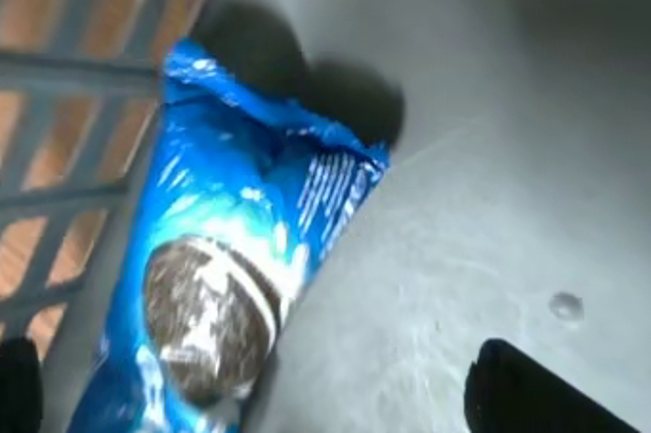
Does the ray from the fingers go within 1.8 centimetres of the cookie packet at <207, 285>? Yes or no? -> no
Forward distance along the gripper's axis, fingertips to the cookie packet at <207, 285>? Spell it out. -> six centimetres
